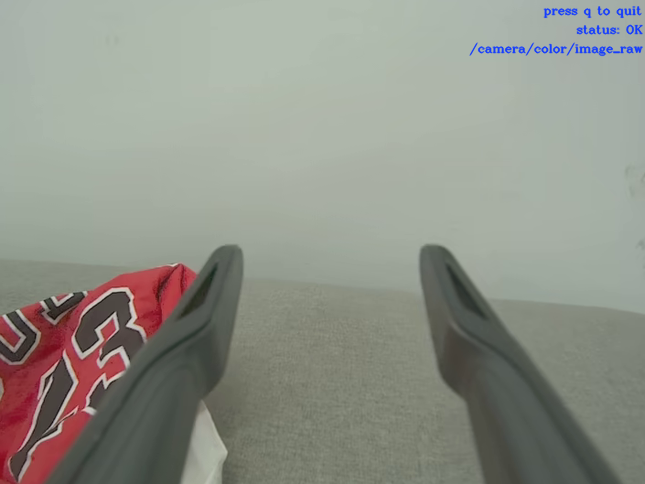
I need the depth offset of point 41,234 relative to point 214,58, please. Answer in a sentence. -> Depth difference is 13.4 centimeters.
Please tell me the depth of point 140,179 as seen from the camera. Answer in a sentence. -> I'd estimate 66.6 centimeters.
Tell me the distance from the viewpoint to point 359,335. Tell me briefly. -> About 39.2 centimeters from the camera.
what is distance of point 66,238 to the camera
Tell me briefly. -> Approximately 72.1 centimeters.
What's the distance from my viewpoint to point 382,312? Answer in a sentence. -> Point 382,312 sits about 43.9 centimeters away.
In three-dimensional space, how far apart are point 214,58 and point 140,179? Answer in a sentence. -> That's roughly 21.3 centimeters.
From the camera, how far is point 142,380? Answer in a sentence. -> I'd estimate 7.5 centimeters.
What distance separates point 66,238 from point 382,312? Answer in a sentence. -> They're about 55.7 centimeters apart.
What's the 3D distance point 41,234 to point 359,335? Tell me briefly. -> approx 60.2 centimeters
